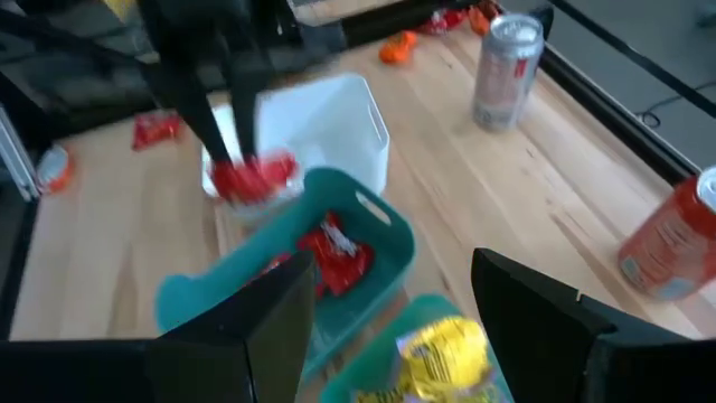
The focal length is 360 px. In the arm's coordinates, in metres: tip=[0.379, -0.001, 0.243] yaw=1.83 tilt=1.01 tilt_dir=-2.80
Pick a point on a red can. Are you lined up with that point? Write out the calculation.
Red can: at (667, 253)
Where the gripper would land if lowered vertically: (413, 383)
Error right in the image ≈ 0.210 m
Error up in the image ≈ 0.092 m
Image right, in the arm's axes = (cos(yaw), sin(yaw)) = (cos(1.83), sin(1.83)) = (-0.256, 0.967)
Image up, in the arm's axes = (-sin(yaw), cos(yaw)) = (-0.967, -0.256)
Move = error right × image right + error up × image up = 0.210 × (-0.256, 0.967) + 0.092 × (-0.967, -0.256) = (-0.143, 0.180) m
Target = tip + move = (0.379, -0.001) + (-0.143, 0.180) = (0.236, 0.179) m
Distance to move = √((-0.143)² + 0.180²) = 0.230 m
Lined up (within 0.02 m)? 0.230 ≥ 0.02, so no
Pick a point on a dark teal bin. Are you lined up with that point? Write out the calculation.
Dark teal bin: at (187, 294)
Where the gripper would land if lowered vertically: (413, 383)
Error right in the image ≈ -0.196 m
Error up in the image ≈ 0.077 m
Image right, in the arm's axes = (cos(yaw), sin(yaw)) = (cos(1.83), sin(1.83)) = (-0.256, 0.967)
Image up, in the arm's axes = (-sin(yaw), cos(yaw)) = (-0.967, -0.256)
Move = error right × image right + error up × image up = -0.196 × (-0.256, 0.967) + 0.077 × (-0.967, -0.256) = (-0.024, -0.209) m
Target = tip + move = (0.379, -0.001) + (-0.024, -0.209) = (0.355, -0.210) m
Distance to move = √((-0.024)² + (-0.209)²) = 0.210 m
Lined up (within 0.02 m)? 0.210 ≥ 0.02, so no
